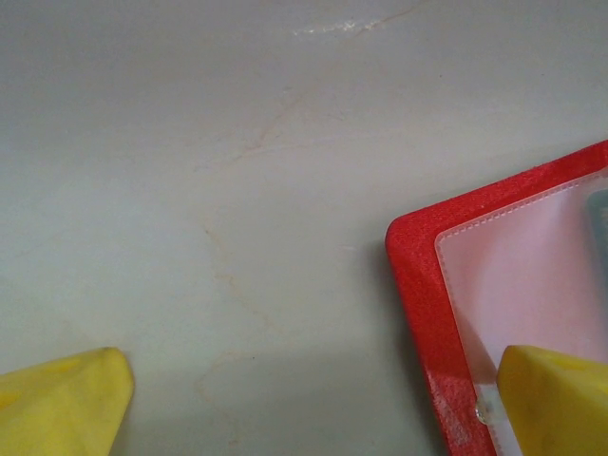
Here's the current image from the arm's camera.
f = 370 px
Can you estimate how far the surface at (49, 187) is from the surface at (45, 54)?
Around 33 millimeters.

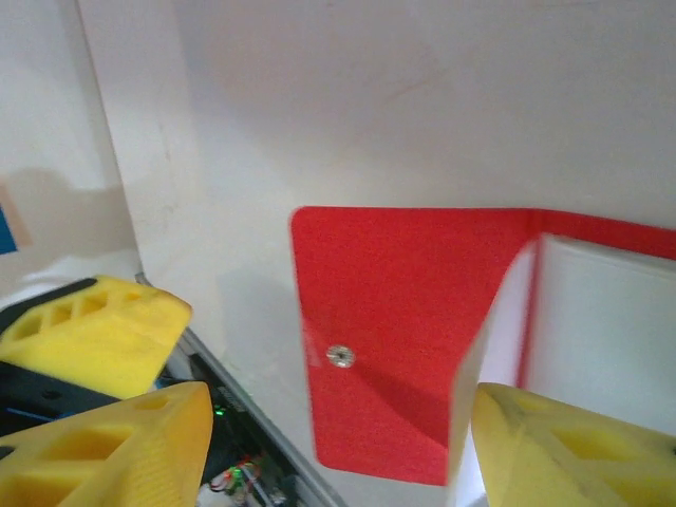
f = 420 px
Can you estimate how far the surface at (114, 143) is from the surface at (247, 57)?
Around 372 millimeters.

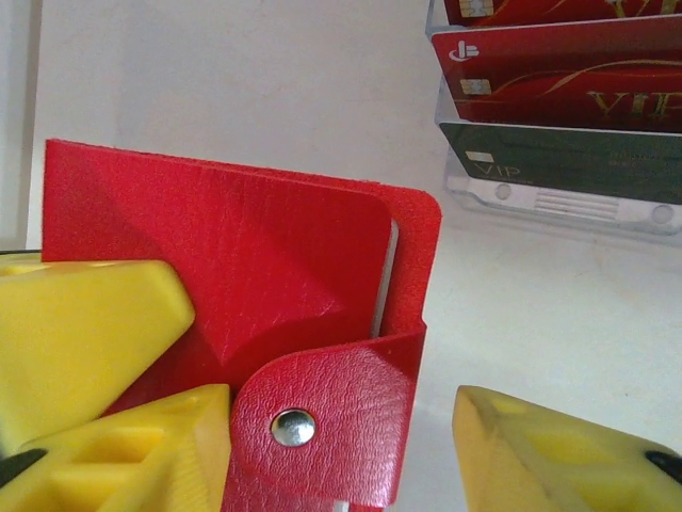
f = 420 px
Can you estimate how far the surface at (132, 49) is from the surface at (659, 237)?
Around 415 millimeters.

